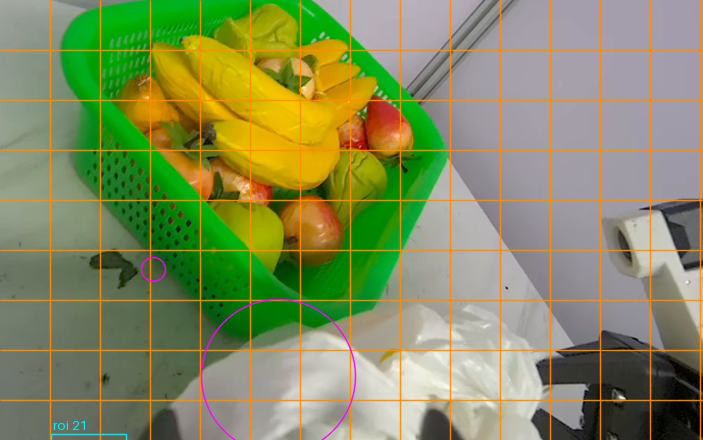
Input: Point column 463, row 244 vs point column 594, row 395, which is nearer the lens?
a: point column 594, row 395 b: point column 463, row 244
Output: a
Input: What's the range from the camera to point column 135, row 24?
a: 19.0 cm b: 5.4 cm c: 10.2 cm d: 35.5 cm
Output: d
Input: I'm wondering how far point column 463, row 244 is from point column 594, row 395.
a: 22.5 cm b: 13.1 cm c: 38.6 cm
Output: c
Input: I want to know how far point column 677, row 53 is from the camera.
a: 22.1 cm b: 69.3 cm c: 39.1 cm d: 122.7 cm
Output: b
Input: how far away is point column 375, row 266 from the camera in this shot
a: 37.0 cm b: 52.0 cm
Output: a
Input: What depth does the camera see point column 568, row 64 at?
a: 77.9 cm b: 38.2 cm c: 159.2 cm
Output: a
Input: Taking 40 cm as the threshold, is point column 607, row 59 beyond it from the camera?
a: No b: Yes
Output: b
